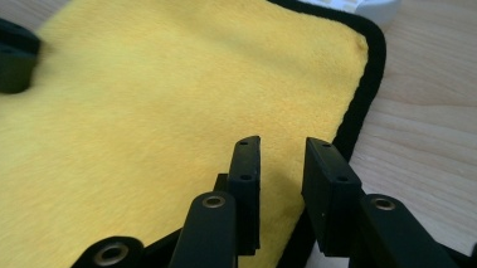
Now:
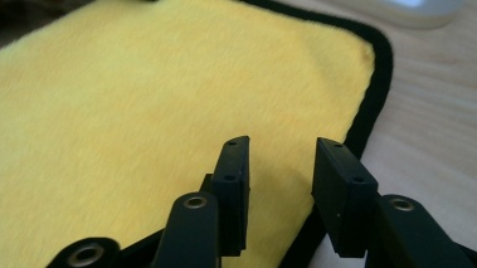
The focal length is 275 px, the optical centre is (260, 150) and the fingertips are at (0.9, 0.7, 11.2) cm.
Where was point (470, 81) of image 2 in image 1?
[403, 95]
